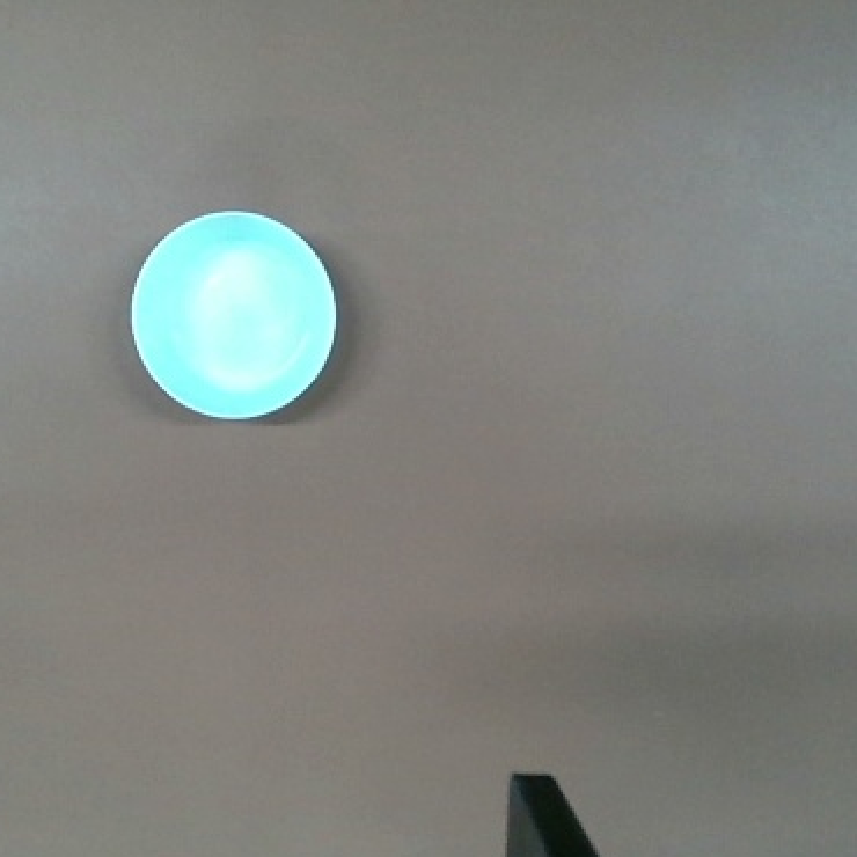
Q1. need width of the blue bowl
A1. Approximately 124 millimeters.

